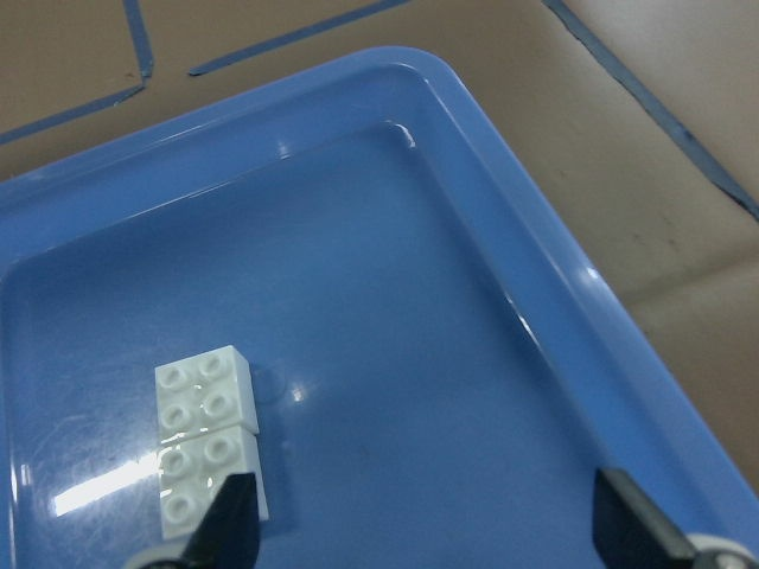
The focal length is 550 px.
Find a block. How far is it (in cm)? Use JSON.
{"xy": [204, 390], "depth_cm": 22.3}
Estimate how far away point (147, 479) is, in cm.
23.0
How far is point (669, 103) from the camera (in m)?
0.28
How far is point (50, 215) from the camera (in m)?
0.28
